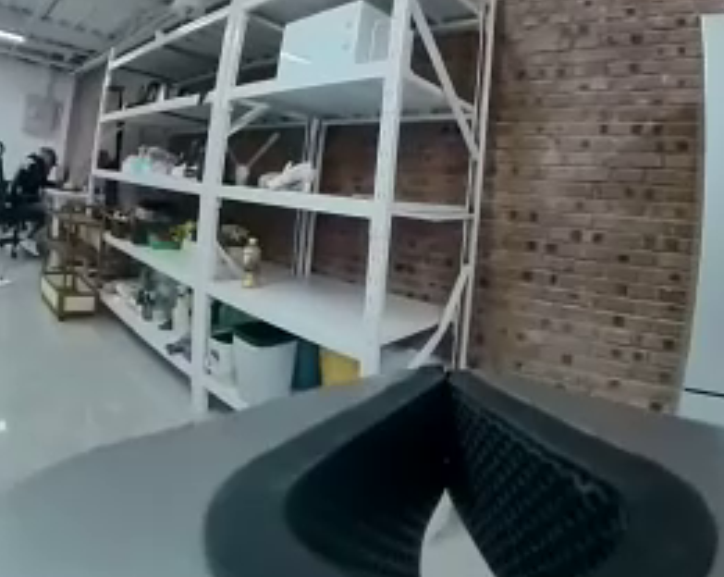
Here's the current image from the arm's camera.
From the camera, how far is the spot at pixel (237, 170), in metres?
around 1.972 m
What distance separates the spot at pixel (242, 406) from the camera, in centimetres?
around 172.7 cm
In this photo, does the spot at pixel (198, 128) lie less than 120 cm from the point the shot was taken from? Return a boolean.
false
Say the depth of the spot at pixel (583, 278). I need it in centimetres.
around 141.8 cm
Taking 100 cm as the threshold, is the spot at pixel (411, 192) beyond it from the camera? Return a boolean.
true
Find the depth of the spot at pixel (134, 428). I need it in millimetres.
around 1746 mm
